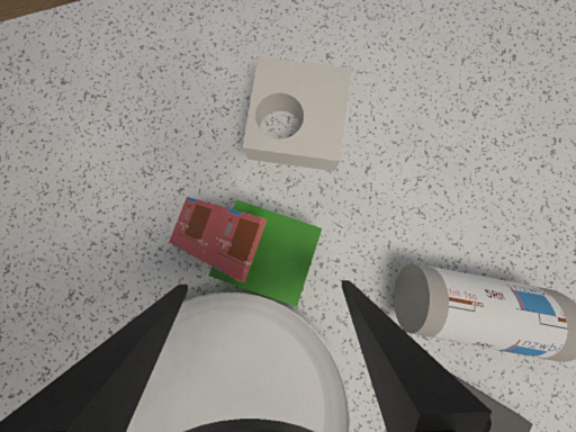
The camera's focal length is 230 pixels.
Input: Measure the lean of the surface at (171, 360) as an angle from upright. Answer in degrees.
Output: 90 deg
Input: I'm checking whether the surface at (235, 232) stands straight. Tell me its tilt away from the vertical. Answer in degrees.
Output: 56 deg
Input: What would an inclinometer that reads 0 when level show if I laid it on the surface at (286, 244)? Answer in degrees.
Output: 0 deg
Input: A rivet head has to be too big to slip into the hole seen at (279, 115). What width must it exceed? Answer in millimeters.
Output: 48 millimeters
